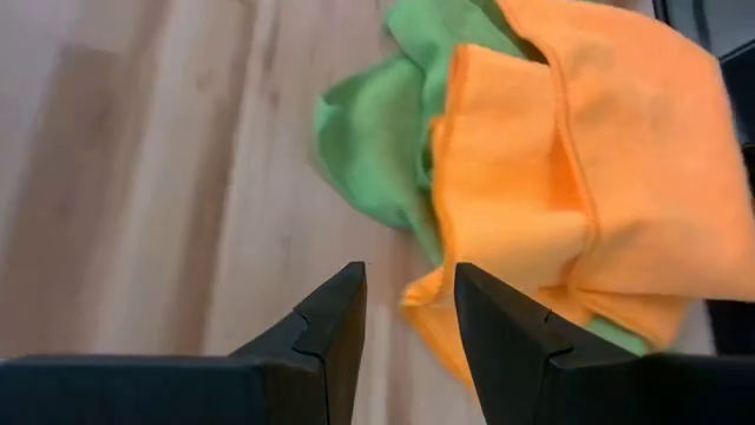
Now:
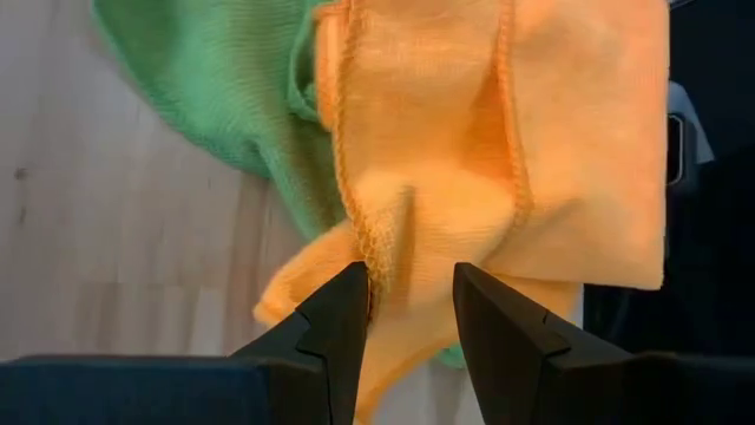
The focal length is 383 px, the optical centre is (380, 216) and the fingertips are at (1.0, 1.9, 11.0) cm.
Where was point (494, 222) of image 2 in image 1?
[566, 242]
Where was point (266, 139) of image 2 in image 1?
[408, 207]
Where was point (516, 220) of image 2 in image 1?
[587, 239]
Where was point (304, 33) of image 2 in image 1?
[425, 137]
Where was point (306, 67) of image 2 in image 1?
[428, 158]
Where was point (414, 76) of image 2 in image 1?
[496, 148]
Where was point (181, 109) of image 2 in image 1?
[357, 195]
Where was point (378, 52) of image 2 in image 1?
[465, 137]
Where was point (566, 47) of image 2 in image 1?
[619, 110]
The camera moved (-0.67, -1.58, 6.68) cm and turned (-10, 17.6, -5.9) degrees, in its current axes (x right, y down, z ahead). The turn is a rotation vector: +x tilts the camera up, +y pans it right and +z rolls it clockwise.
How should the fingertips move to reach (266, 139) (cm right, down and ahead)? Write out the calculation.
In image 1: (408, 207)
Lens distortion: small
Without the rotation = (408, 207) rotated by (10, -17.6, 5.9) degrees = (292, 134)
Disparity in x = 292 - 266 = 26 px
Pixels from centre = 292 - 380 = -88 px
Depth = (focal length * move right - pixels from centre * move ahead) / disparity = (383 * (-0.67) - (-88) * 6.68) / 26 = (-256.61 - (-587.84)) / 26 = 331.23 / 26 = 12.7 cm
Right of the camera = (x - centre x) * depth / focal length = (266 - 380) * 12.7 / 383 = -3.8 cm
Down from the camera = (y - centre y) * depth / focal length = (139 - 216) * 12.7 / 383 = -2.6 cm
Offset = (right, down, depth) - fingertips = (-3.8, -2.6, 12.7) - (1.0, 1.9, 11.0) = (-4.8, -4.5, 1.7) cm
Between the fingers? no
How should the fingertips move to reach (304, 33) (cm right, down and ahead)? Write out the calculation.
In image 1: (425, 137)
Lens distortion: small
Without the rotation = (425, 137) rotated by (10, -17.6, 5.9) degrees = (318, 62)
Disparity in y = 62 - 33 = 29 px
Pixels from centre = 62 - 216 = -154 px
Depth = (focal length * move down - pixels from centre * move ahead) / disparity = (383 * (-1.58) - (-154) * 6.68) / 29 = (-605.14 - (-1028.72)) / 29 = 423.58 / 29 = 14.6 cm
Right of the camera = (x - centre x) * depth / focal length = (304 - 380) * 14.6 / 383 = -2.9 cm
Down from the camera = (y - centre y) * depth / focal length = (33 - 216) * 14.6 / 383 = -7.0 cm
Offset = (right, down, depth) - fingertips = (-2.9, -7.0, 14.6) - (1.0, 1.9, 11.0) = (-3.9, -8.9, 3.6) cm
Between the fingers? no
